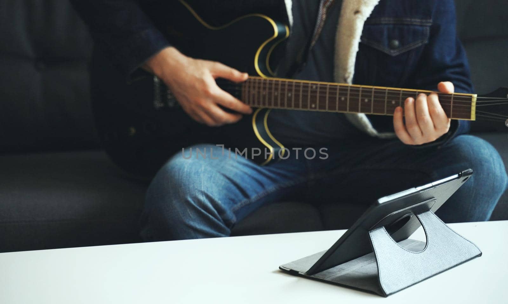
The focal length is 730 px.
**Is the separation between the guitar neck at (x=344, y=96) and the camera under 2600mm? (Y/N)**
Y

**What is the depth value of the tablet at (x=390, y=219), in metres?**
about 0.878m

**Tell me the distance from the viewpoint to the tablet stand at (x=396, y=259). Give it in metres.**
about 0.855m

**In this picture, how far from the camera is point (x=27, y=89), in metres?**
about 1.677m

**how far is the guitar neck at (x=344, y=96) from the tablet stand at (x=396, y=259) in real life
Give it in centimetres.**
about 46.6cm

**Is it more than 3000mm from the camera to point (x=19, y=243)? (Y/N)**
N

